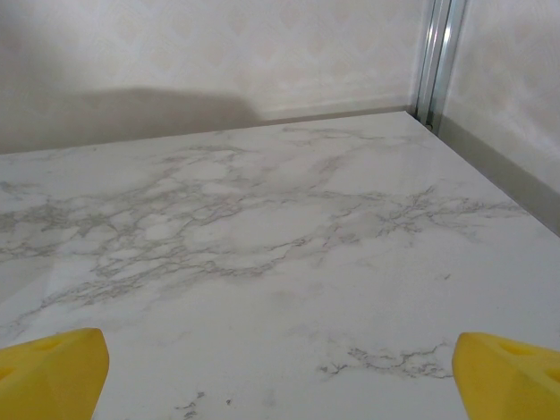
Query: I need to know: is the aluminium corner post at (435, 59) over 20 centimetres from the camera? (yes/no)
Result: Yes
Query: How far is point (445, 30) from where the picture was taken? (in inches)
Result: 16.9 inches
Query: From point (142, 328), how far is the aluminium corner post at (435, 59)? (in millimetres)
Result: 455 millimetres
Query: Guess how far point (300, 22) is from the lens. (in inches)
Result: 16.5 inches
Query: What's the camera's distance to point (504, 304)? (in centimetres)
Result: 21.8 centimetres
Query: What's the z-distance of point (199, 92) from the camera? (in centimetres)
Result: 44.8 centimetres
